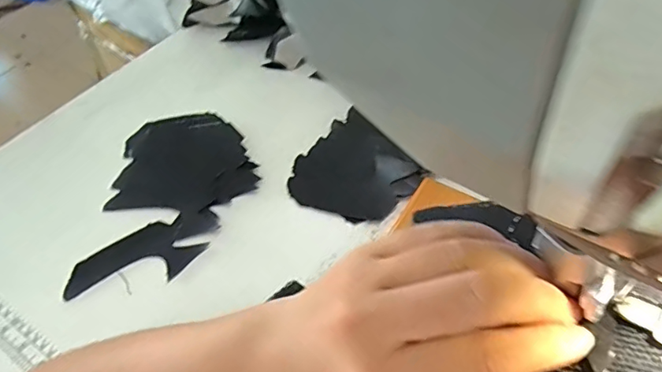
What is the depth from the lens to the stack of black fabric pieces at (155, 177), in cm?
49.1
